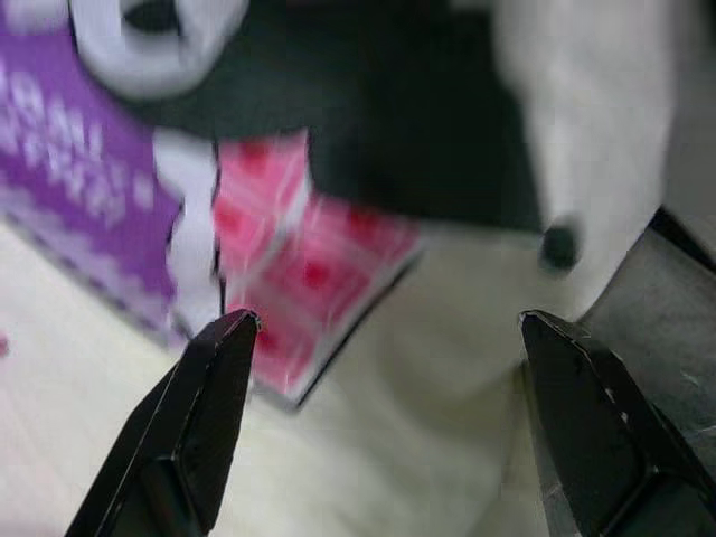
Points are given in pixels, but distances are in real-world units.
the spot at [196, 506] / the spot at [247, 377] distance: 37 mm
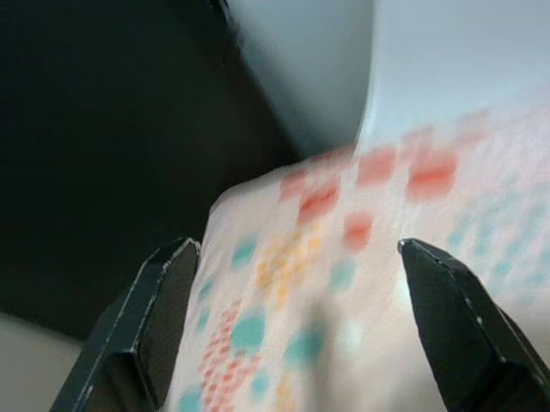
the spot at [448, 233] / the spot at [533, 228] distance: 38 mm
